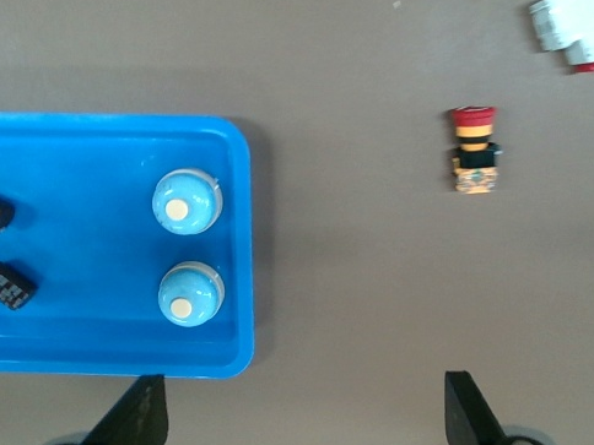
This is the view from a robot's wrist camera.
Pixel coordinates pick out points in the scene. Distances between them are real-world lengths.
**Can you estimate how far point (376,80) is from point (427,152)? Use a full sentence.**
The segment joining point (427,152) and point (376,80) has a length of 8.4 centimeters.

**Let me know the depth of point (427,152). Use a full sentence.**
Looking through the camera, point (427,152) is about 44.3 centimeters away.

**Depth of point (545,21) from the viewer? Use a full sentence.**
The distance between the camera and point (545,21) comes out to 38.4 centimeters.

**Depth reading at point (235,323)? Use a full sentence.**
Along the camera's viewing axis, point (235,323) is 50.7 centimeters out.

